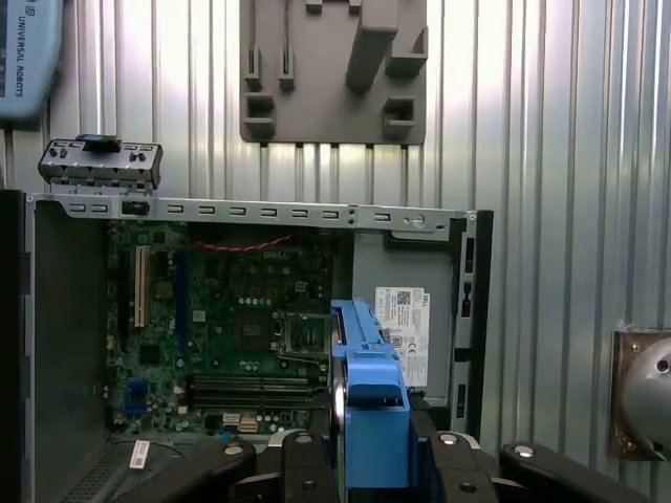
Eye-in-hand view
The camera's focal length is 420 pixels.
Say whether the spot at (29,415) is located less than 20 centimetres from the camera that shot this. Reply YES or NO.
NO.
